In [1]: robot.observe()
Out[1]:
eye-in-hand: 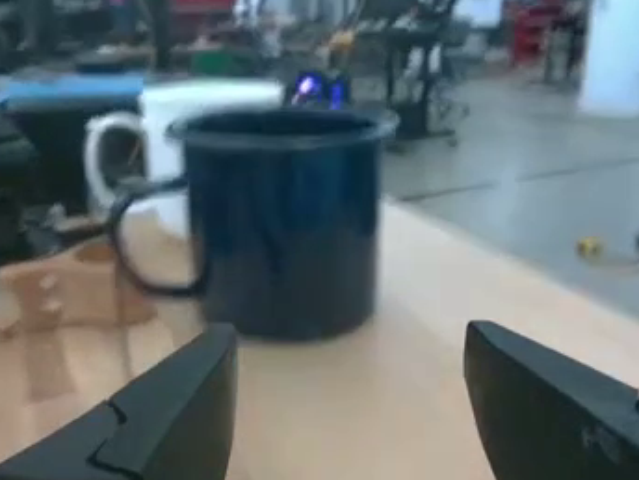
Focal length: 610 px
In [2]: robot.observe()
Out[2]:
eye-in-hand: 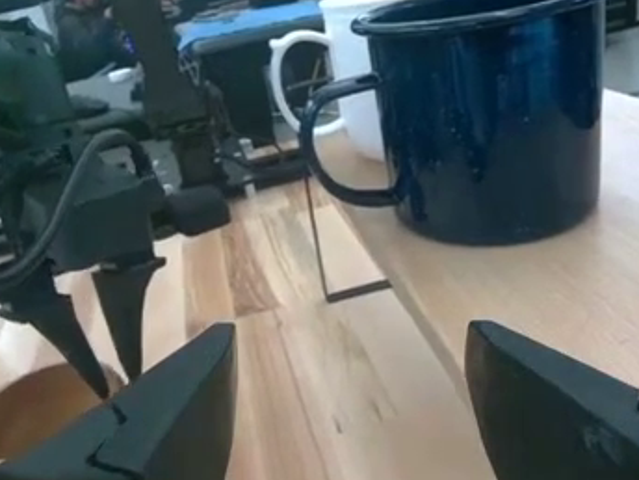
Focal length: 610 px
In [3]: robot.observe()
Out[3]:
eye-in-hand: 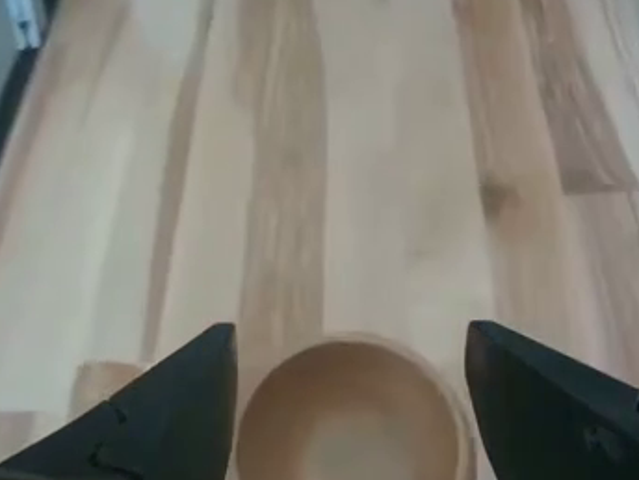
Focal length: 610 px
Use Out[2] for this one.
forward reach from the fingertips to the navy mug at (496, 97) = 121 millimeters.
